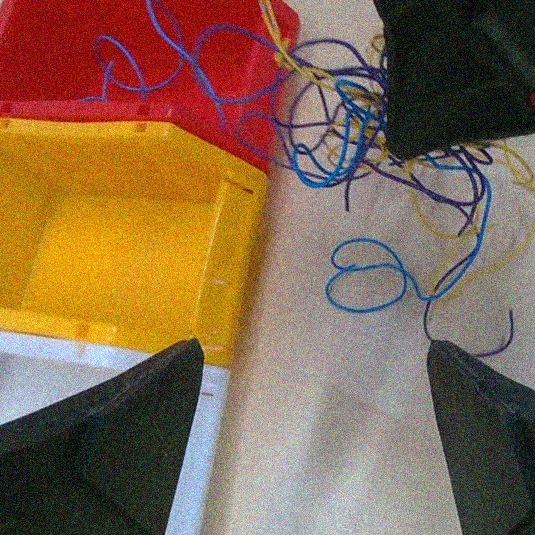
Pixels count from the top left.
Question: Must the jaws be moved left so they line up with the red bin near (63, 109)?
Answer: yes

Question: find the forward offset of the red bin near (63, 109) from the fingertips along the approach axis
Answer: 16.8 centimetres from the fingertips.

